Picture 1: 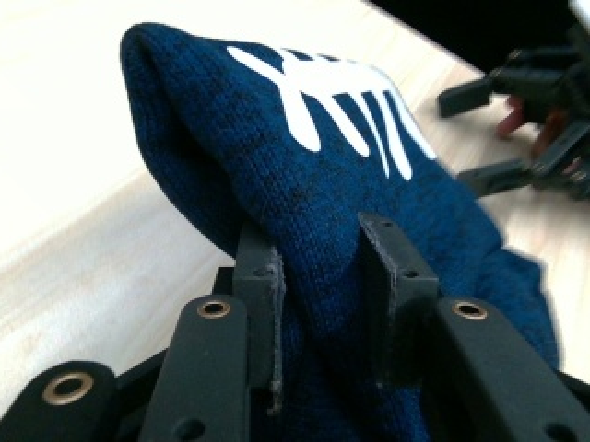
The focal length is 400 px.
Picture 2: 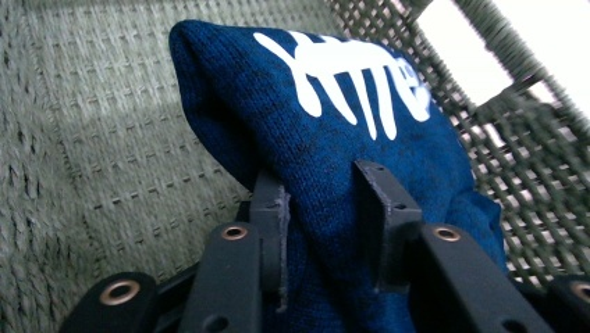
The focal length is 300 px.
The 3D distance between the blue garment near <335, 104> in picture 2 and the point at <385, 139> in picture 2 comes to 0.038 metres.
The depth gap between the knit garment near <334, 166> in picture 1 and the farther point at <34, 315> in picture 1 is 0.051 metres.
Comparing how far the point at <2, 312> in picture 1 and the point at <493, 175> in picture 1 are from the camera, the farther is the point at <493, 175> in picture 1.
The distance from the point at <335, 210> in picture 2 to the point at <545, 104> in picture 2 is 0.163 metres.
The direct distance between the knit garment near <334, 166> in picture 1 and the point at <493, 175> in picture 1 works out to 0.197 metres.
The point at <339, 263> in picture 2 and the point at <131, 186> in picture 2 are 0.156 metres apart.
